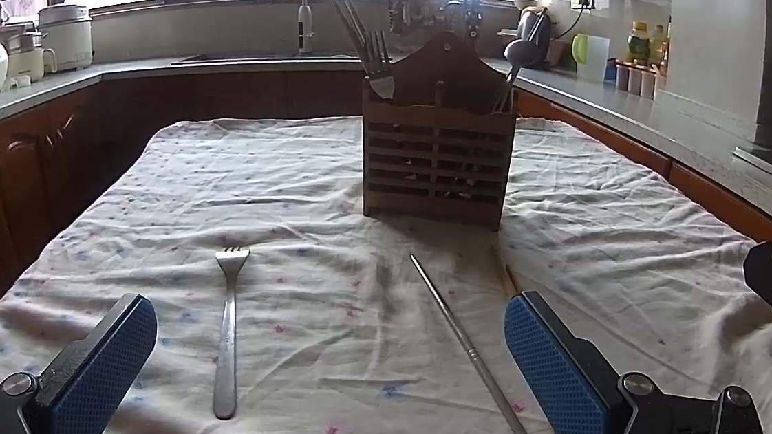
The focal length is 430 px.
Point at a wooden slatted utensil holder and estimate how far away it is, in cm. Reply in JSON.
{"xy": [436, 161], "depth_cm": 39.5}
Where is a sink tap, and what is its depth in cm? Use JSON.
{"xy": [303, 12], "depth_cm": 174.2}
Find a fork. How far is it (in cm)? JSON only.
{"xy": [230, 261], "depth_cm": 32.5}
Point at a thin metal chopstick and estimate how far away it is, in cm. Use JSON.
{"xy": [451, 319], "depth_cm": 27.2}
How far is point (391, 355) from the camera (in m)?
0.243
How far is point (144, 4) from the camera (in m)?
1.969
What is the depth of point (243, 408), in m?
0.203
